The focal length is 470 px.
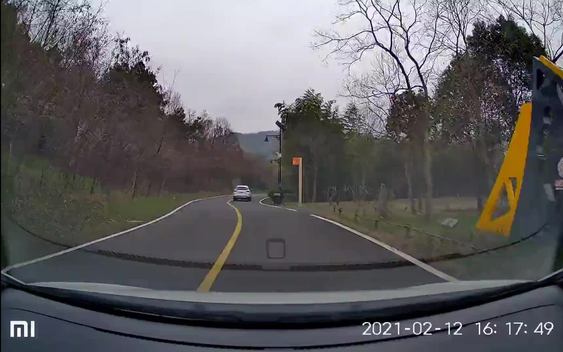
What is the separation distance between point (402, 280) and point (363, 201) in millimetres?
14113

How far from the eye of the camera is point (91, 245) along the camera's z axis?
380 inches

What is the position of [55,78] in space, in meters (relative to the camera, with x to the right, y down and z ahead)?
(-6.27, -2.72, 12.97)

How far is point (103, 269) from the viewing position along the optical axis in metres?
6.85

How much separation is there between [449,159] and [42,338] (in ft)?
54.1

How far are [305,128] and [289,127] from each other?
4.69 feet

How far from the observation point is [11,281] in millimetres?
4172

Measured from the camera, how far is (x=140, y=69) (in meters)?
23.0

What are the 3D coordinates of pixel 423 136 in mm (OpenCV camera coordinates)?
(5047, -1400, 16672)

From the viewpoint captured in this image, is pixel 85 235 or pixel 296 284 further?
pixel 85 235

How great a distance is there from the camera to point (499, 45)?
14273 millimetres

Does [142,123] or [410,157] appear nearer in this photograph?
[410,157]

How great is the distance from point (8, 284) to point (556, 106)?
8662 mm

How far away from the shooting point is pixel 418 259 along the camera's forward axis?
315 inches

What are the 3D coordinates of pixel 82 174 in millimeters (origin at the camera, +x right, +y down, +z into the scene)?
(-7815, -45, 18344)

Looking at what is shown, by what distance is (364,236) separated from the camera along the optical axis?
11641 millimetres

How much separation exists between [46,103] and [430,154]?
40.9 ft

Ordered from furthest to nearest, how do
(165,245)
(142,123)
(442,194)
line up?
(142,123), (442,194), (165,245)

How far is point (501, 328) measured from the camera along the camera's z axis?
145 inches

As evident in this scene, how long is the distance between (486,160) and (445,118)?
1949mm

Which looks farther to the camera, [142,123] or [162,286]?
[142,123]

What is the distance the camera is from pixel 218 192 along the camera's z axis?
199 feet

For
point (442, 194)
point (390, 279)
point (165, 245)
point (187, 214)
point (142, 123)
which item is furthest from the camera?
point (142, 123)
